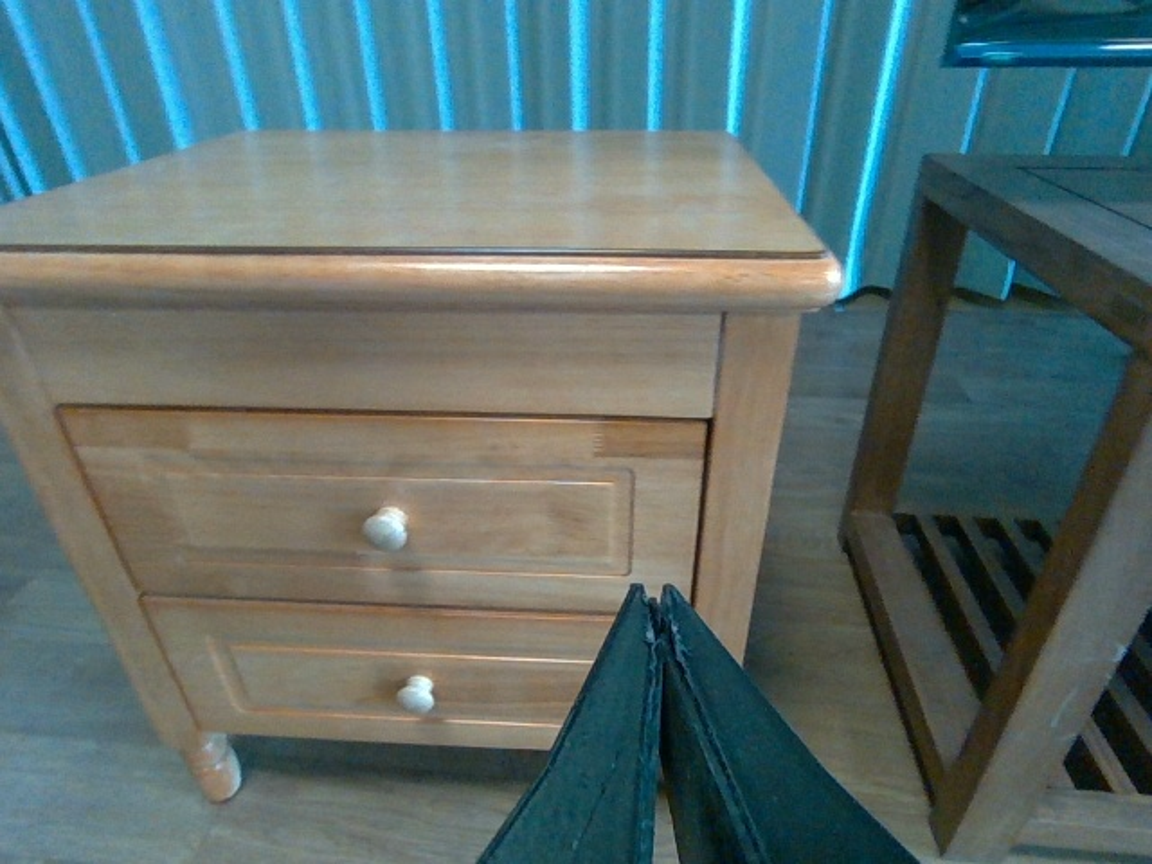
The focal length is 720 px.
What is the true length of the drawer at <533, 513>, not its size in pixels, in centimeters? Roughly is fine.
37 cm
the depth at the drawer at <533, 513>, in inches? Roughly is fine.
17 in
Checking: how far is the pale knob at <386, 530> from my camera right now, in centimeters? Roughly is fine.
42 cm
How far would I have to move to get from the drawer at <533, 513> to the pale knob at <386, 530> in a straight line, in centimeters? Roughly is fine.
9 cm
